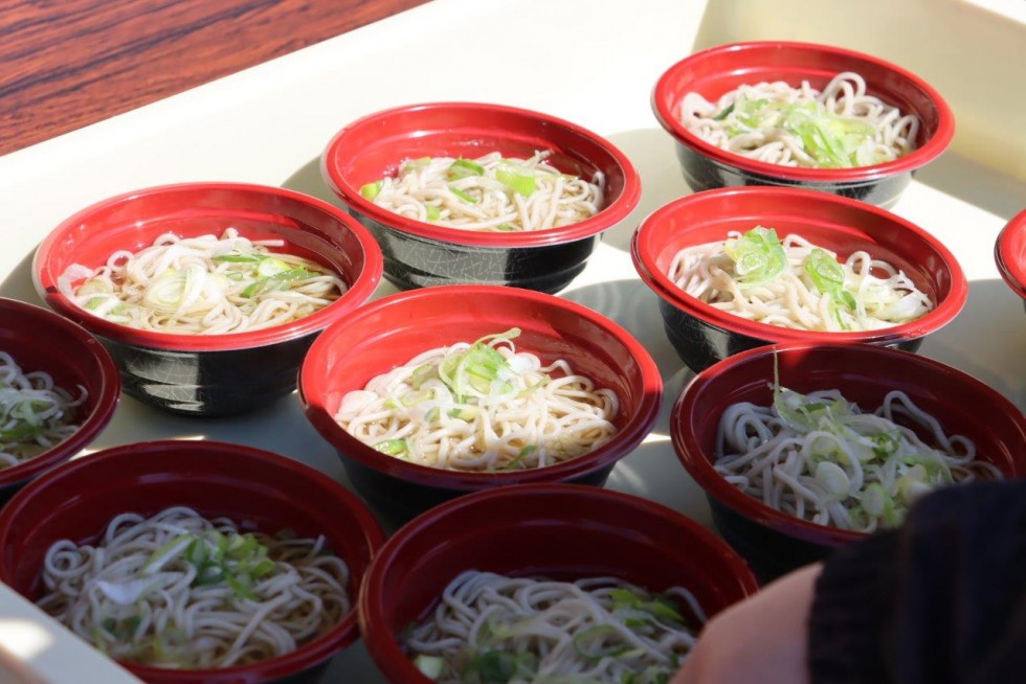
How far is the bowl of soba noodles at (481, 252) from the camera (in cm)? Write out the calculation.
Opposite edges: (324, 180), (642, 188)
Real size ≈ 13.8 cm
Size in pixels = √((642 - 324)² + (188 - 180)²) = 318 px
Focal length ≈ 2970 px
Depth = focal length · real size / size in pixels = 2970 · 13.8 / 318 = 128.9 cm
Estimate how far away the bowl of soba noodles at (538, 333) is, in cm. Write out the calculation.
Opposite edges: (310, 424), (653, 358)
Real size ≈ 13.9 cm
Size in pixels = √((653 - 310)² + (424 - 358)²) = 349 px
Depth = focal length · real size / size in pixels = 2970 · 13.9 / 349 = 118.3 cm
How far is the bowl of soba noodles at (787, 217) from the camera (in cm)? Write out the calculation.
Opposite edges: (647, 286), (951, 250)
Real size ≈ 12.9 cm
Size in pixels = √((951 - 647)² + (286 - 250)²) = 306 px
Depth = focal length · real size / size in pixels = 2970 · 12.9 / 306 = 125.2 cm
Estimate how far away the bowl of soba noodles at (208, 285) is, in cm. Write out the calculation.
Opposite edges: (32, 272), (383, 272)
Real size ≈ 14.3 cm
Size in pixels = 383 - 32 = 351 px
Depth = focal length · real size / size in pixels = 2970 · 14.3 / 351 = 121.0 cm
